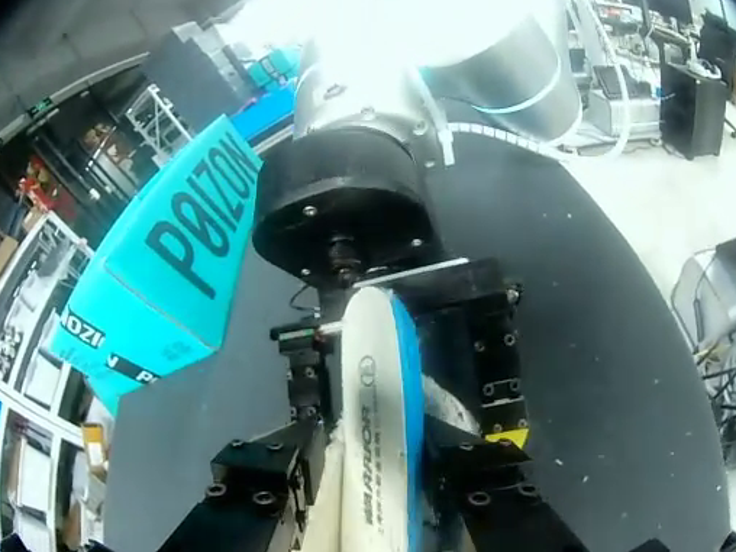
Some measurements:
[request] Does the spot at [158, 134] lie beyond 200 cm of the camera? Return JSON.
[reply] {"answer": true}
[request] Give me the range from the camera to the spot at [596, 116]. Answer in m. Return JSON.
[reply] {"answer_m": 1.181}
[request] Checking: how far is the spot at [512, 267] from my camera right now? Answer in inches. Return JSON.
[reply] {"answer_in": 8.0}
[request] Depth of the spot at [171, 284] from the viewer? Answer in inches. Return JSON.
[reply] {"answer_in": 10.0}
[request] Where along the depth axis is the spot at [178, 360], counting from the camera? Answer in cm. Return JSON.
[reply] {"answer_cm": 29.0}
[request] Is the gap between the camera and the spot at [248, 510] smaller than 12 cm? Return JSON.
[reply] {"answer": true}
